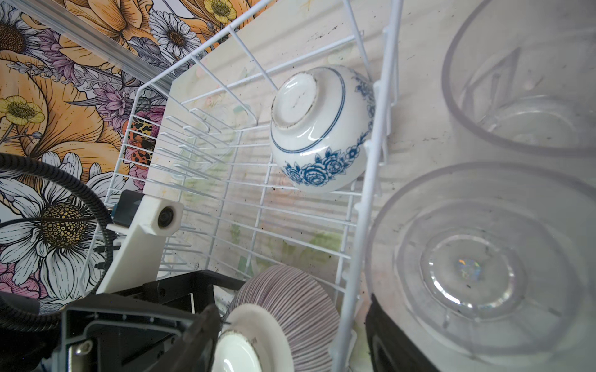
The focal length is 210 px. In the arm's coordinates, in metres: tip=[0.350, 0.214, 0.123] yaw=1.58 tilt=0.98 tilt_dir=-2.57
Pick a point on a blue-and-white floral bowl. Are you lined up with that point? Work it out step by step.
Blue-and-white floral bowl: pixel (323, 101)
Going straight down, the gripper lands at: (371, 292)
Error right in the image ≈ 0.006 m, after correcting for the viewing angle (in raw pixels, the point is left of the landing spot)
Error up in the image ≈ 0.130 m
Image right, in the arm's axes = (cos(yaw), sin(yaw)) = (cos(1.58), sin(1.58)) = (-0.009, 1.000)
Image up, in the arm's axes = (-sin(yaw), cos(yaw)) = (-1.000, -0.009)
Move = error right * image right + error up * image up = 0.006 * (-0.009, 1.000) + 0.130 * (-1.000, -0.009) = (-0.130, 0.005) m
Target = tip + move = (0.350, 0.214) + (-0.130, 0.005) = (0.220, 0.219) m
Distance to move = sqrt((-0.130)^2 + 0.005^2) = 0.130 m
Lined up (within 0.02 m)? 0.130 >= 0.02, so no
